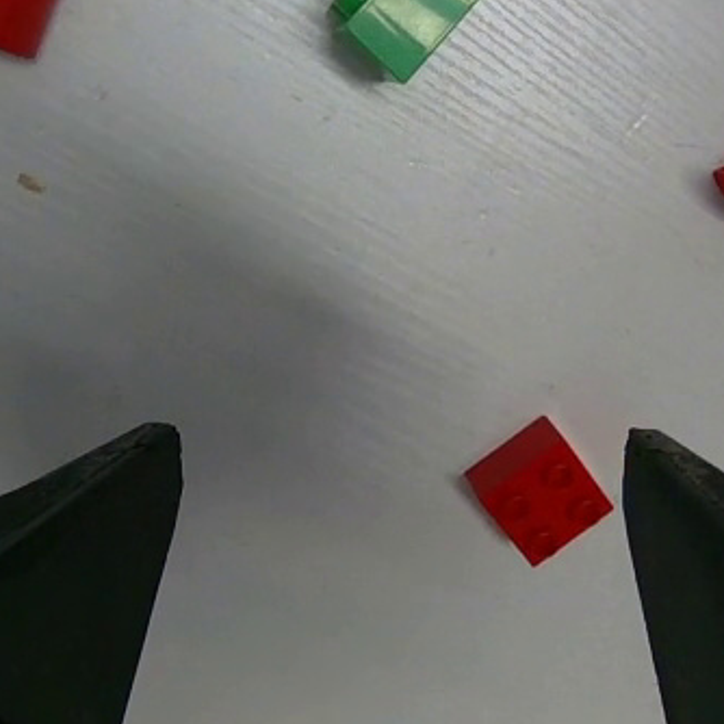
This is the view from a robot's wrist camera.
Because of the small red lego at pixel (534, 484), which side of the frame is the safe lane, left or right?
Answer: left
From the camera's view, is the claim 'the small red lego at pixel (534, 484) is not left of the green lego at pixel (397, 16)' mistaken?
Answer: no
